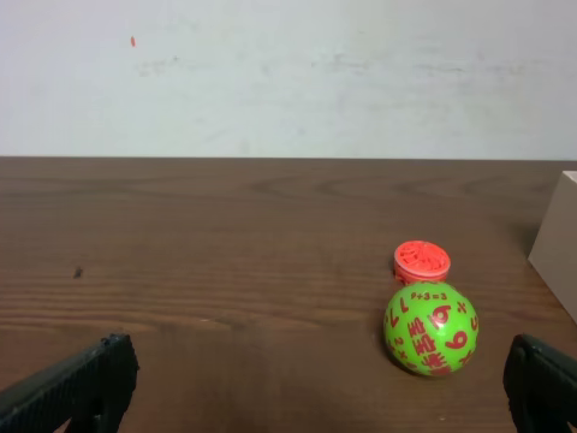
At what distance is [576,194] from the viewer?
316 millimetres

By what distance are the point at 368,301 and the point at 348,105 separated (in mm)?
329

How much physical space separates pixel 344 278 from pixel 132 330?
0.191m

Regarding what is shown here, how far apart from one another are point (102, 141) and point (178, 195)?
190 millimetres

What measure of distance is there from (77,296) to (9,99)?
1.276ft

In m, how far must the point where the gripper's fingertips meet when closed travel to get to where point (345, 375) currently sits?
0.211

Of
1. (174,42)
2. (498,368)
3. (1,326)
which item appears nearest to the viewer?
(498,368)

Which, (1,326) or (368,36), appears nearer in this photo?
(1,326)

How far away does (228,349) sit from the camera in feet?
1.012

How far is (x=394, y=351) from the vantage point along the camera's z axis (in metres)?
0.273

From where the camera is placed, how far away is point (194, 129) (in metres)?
0.599

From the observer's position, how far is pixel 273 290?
364 millimetres

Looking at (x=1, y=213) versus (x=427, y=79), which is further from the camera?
(x=427, y=79)

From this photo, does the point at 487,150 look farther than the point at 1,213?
Yes

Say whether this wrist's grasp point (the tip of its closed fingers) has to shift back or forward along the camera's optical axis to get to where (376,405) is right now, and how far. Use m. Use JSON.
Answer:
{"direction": "forward", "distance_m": 0.169}

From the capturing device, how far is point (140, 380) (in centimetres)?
28.6

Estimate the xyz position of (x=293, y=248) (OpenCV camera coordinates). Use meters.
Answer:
(0.007, 0.034, 0.418)

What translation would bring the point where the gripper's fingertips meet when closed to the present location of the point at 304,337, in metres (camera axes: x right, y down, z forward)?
(0.008, 0.064, 0.221)

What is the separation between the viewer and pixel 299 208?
0.489 m

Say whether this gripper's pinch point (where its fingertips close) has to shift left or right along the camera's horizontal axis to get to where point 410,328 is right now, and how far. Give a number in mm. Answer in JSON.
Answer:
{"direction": "right", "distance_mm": 77}

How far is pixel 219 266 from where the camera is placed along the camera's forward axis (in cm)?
39.4

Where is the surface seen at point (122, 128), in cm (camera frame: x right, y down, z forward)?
(-24.8, -13.2, 60.1)

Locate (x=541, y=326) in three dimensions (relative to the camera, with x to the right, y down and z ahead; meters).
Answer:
(0.218, 0.095, 0.319)

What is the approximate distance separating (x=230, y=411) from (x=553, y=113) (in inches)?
24.12

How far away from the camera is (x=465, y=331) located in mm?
250

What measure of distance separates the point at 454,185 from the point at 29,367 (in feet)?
1.681

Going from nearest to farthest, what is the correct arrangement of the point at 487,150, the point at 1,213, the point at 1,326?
the point at 1,326
the point at 1,213
the point at 487,150
